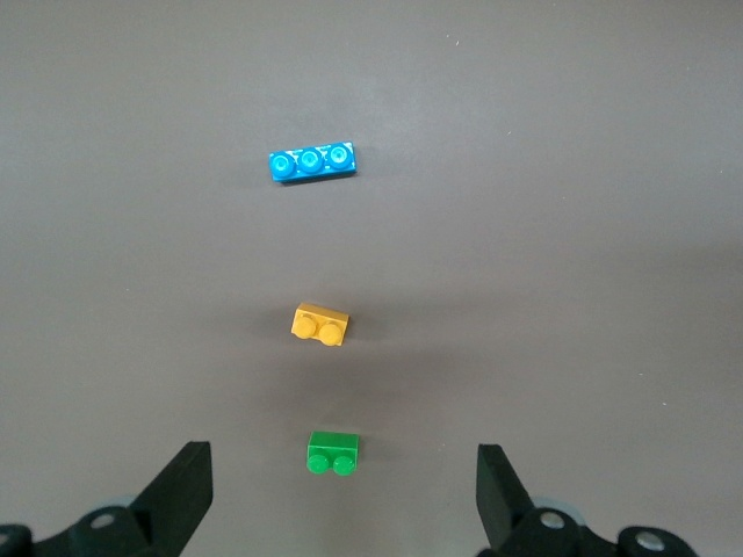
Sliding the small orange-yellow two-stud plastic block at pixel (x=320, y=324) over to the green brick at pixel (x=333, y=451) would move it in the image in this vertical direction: down.
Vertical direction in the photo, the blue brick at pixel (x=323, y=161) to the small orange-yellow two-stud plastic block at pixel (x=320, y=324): down.
